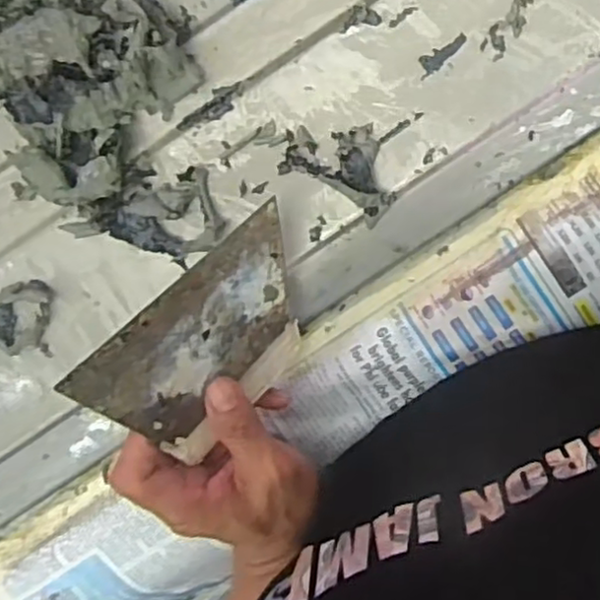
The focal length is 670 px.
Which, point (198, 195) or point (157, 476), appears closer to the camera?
point (157, 476)

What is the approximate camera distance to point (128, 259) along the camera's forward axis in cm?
45.3

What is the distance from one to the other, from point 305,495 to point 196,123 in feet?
0.750

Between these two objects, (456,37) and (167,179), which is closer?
(456,37)

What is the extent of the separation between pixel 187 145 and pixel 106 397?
161 millimetres

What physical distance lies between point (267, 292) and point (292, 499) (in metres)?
0.116

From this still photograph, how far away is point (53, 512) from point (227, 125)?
295 mm

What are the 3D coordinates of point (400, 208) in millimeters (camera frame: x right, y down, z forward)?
(62, -57, 406)

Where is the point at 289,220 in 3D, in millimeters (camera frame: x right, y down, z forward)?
(-6, -52, 429)

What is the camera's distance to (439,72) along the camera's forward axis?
38.3 cm

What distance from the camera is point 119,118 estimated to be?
414 millimetres

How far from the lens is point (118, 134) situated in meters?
0.419

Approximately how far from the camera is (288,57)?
1.304 feet

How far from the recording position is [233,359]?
0.400m

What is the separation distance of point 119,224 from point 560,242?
0.897 ft

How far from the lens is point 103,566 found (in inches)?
20.54

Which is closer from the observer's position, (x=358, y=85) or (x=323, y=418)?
(x=358, y=85)

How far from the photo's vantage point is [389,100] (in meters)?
0.394

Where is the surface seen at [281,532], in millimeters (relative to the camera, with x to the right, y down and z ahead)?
(-7, 127, 413)

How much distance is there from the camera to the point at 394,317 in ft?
1.412

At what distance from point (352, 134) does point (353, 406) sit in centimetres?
17.4
